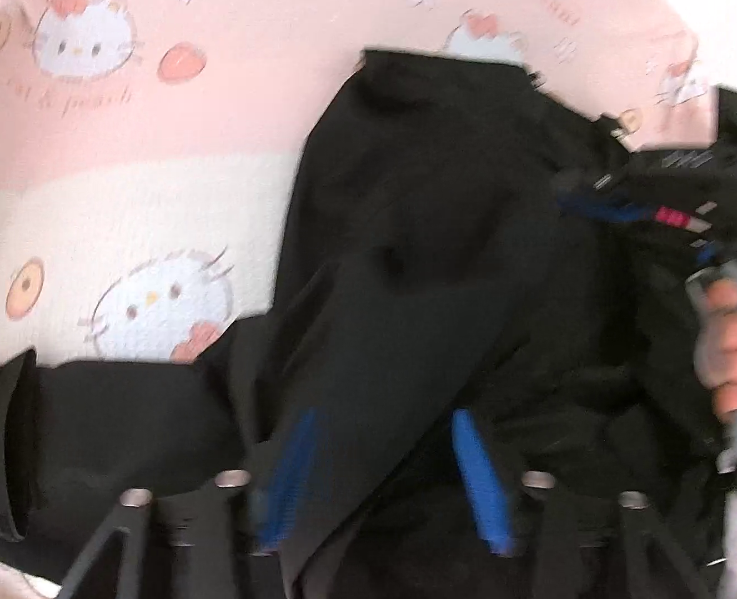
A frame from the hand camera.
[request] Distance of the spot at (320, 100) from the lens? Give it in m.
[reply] 0.386 metres from the camera.
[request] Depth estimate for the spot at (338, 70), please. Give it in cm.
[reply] I'd say 38.3 centimetres.
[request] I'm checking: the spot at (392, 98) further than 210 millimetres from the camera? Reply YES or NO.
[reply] YES
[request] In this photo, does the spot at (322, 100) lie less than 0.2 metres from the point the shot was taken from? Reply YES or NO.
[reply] NO
